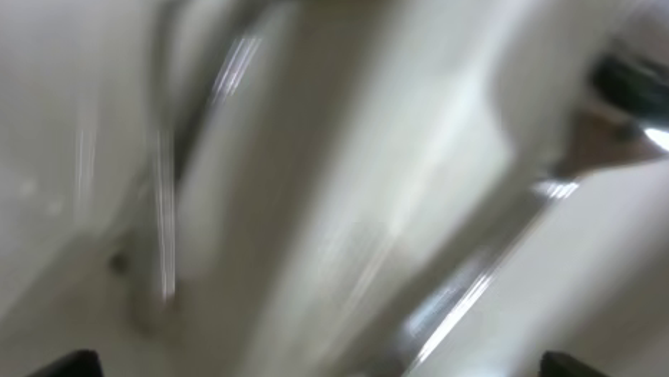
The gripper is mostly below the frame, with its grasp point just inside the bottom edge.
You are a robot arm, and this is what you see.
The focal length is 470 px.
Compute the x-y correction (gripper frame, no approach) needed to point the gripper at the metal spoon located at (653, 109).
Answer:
7.3 centimetres to the right, 4.8 centimetres up
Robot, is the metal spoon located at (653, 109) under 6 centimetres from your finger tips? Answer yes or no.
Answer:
no
